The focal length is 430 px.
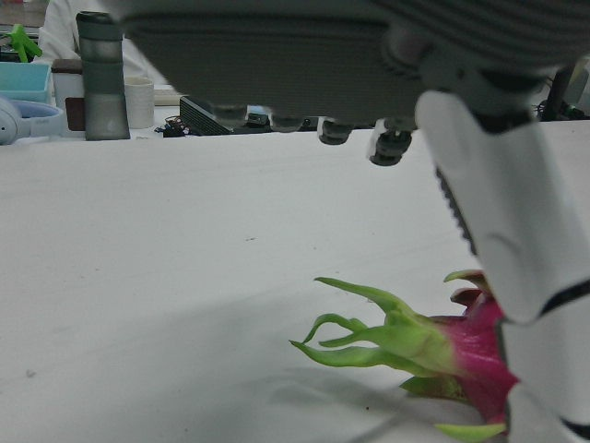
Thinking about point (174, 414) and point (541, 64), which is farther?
point (174, 414)

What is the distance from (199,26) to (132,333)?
28.1 centimetres

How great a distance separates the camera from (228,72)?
0.092m

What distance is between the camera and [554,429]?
0.277 feet

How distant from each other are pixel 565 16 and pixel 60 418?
29.7 centimetres

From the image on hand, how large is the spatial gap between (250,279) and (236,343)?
3.16 inches

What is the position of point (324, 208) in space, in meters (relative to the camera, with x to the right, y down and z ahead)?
(0.035, -0.015, 0.534)

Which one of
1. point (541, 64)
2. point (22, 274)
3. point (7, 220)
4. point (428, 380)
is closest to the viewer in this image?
point (541, 64)

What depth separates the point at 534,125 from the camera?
74 millimetres

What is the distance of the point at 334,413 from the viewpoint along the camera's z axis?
10.91 inches

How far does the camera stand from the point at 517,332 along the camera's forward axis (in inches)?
3.22

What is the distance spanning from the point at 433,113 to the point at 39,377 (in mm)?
296

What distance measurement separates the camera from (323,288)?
0.391 m

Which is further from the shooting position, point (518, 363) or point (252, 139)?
point (252, 139)

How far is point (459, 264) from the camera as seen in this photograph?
0.460 metres

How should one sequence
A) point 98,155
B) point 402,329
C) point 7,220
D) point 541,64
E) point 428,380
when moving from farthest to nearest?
1. point 98,155
2. point 7,220
3. point 428,380
4. point 402,329
5. point 541,64

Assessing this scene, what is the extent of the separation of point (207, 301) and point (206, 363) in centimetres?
6.6

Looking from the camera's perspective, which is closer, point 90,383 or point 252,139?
point 90,383

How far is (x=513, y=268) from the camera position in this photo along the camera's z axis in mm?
77

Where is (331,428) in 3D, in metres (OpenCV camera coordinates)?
(0.022, 0.131, 0.267)

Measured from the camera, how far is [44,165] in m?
0.531

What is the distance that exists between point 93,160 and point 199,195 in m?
0.165

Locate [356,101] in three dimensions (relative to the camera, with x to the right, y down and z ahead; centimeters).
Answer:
(1.4, -2.7, 9.9)
